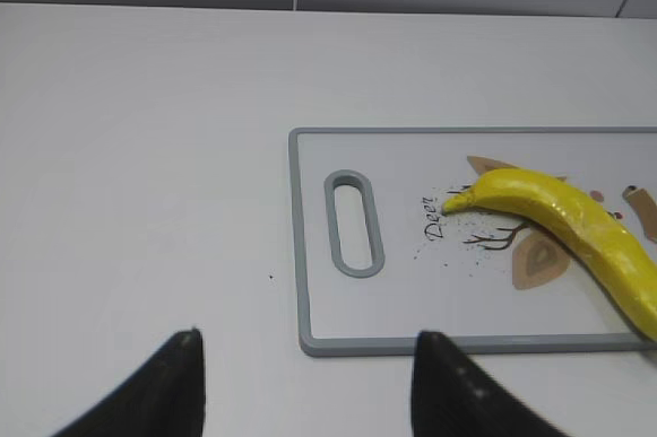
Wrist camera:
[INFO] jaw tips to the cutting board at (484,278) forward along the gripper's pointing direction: 10.7 in
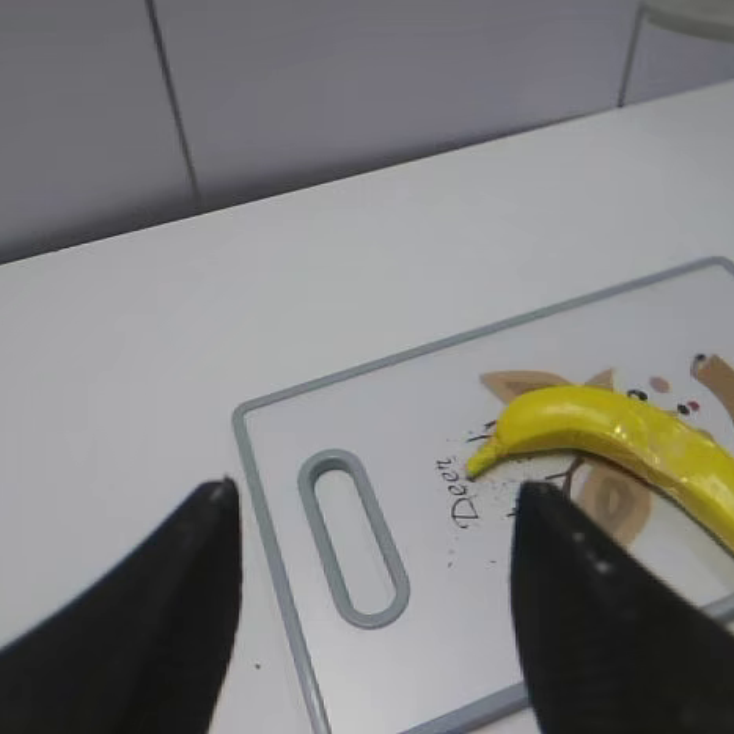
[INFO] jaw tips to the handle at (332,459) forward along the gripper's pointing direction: 12.1 in
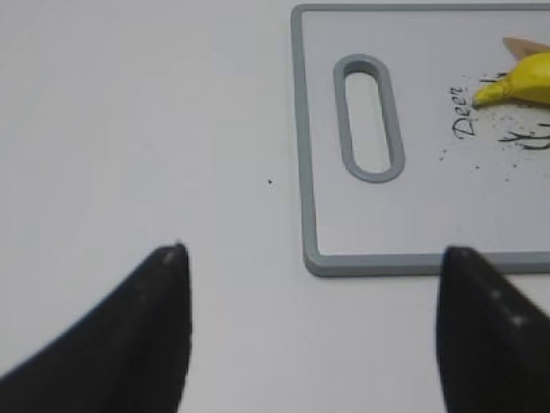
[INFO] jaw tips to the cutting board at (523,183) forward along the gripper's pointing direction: 10.7 in
